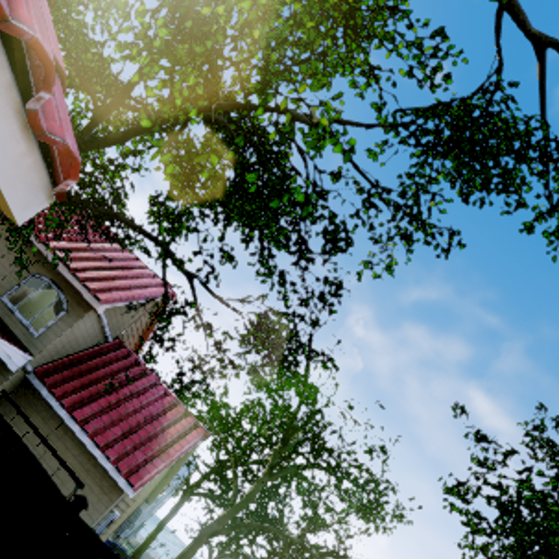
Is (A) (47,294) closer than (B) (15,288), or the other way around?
(B) (15,288)

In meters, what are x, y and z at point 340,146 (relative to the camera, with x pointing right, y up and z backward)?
(0.93, 2.15, -9.52)

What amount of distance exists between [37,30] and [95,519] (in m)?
18.9

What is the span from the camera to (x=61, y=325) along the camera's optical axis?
1927cm

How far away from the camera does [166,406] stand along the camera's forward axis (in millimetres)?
22243

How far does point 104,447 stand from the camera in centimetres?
1870

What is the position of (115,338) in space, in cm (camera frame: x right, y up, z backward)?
(-671, -234, -2340)

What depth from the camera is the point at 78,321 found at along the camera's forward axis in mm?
19468

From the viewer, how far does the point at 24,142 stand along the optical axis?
7.10ft

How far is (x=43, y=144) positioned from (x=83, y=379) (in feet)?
62.3

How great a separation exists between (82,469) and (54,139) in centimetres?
1849

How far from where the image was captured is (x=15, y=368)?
1828 cm

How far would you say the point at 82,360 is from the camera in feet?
69.4

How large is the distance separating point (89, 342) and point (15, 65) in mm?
19884

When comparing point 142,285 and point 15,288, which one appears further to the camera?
point 142,285

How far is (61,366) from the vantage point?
20100mm

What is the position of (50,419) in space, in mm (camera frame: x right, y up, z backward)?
(-7606, -4589, -19051)

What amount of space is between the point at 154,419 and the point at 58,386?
374 centimetres

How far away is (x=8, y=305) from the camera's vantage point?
19253 millimetres

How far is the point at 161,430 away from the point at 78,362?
387cm
